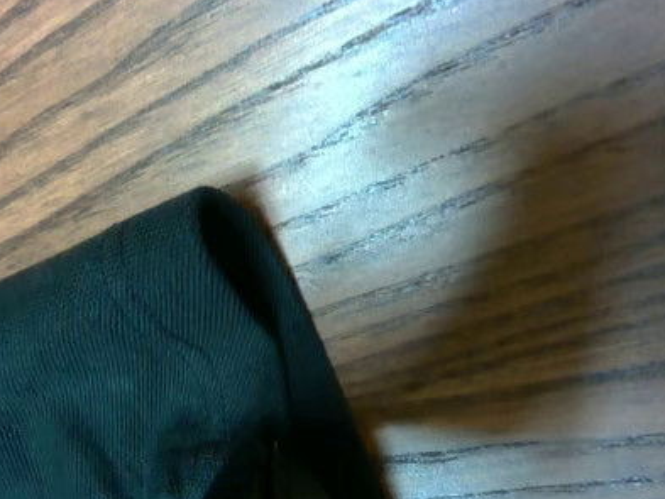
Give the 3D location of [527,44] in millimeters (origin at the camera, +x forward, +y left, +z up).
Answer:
(85, -28, 30)

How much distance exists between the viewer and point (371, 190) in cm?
9.4

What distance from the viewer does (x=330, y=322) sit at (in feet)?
0.33

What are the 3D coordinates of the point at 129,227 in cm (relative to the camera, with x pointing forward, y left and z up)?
(10.2, 3.9, 0.4)

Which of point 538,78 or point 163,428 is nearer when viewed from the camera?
point 538,78

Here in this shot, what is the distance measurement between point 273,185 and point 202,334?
31 mm

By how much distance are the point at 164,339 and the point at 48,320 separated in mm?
27

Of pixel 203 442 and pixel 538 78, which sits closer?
pixel 538 78

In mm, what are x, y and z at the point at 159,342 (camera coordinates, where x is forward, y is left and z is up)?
(102, 33, -18)

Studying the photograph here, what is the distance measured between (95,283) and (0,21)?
0.06 metres

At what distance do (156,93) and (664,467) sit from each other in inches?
4.18

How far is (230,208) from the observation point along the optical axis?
0.10m

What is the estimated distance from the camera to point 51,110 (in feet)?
0.34

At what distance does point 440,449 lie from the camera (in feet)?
0.33

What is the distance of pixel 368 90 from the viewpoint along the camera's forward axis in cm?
9.1

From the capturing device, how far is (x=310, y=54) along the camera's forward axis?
0.09 m

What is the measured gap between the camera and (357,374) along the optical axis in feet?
0.33

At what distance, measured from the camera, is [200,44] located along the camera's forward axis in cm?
9.5

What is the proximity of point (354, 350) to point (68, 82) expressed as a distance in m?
0.07
